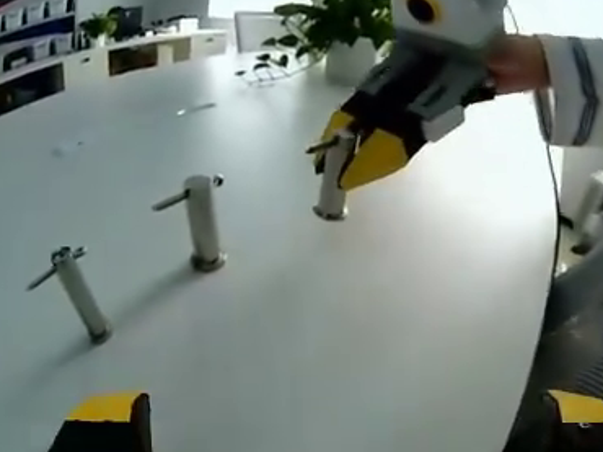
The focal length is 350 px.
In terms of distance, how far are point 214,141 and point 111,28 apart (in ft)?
10.065

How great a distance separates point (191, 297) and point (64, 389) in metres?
0.106

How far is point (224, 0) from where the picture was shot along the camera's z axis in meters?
3.364

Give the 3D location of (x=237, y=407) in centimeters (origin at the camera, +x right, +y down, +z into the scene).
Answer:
(-3.5, 9.2, 15.9)

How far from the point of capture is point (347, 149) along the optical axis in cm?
22.1

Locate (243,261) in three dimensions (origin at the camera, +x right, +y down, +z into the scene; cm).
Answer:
(-4.3, 2.6, 25.1)

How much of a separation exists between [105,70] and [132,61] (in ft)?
3.117

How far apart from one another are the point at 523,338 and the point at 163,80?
911 mm

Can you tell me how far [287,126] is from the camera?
0.505 metres

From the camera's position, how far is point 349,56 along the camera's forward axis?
79.4 centimetres

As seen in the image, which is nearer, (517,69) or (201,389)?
(201,389)

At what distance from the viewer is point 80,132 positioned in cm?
48.0

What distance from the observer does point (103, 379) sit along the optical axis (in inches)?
6.30

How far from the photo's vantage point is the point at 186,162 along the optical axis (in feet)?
1.265

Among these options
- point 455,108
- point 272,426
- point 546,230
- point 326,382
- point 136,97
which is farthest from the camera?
point 136,97

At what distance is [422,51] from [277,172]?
0.201 meters

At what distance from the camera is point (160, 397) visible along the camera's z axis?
0.158 m

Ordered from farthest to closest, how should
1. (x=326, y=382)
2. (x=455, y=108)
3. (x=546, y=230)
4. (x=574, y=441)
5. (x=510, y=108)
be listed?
1. (x=510, y=108)
2. (x=546, y=230)
3. (x=455, y=108)
4. (x=326, y=382)
5. (x=574, y=441)

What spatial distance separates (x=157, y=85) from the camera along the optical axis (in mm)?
741

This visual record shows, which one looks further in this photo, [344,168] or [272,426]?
[344,168]

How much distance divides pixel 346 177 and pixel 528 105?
1372 mm

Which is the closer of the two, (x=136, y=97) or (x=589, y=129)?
(x=589, y=129)

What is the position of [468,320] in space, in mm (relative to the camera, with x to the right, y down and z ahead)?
(115, 65, 213)
